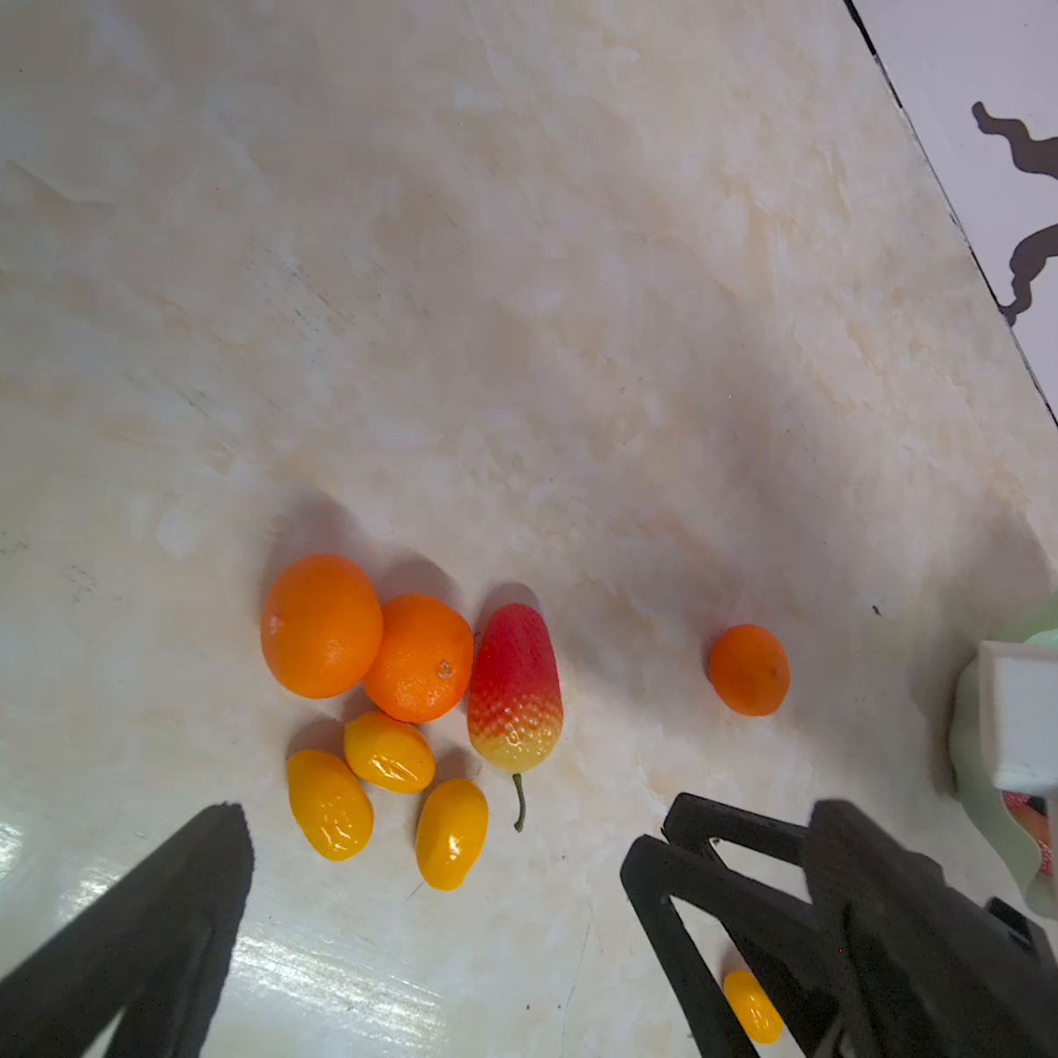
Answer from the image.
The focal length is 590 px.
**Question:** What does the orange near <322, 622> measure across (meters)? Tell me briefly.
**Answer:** A gripper closing on the orange near <322, 622> needs an opening of about 0.037 m.

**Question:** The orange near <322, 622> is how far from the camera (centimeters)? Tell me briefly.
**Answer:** The depth of the orange near <322, 622> is 18.4 cm.

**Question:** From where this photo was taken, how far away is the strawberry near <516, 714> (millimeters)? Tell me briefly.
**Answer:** From the lens, the strawberry near <516, 714> is about 226 mm away.

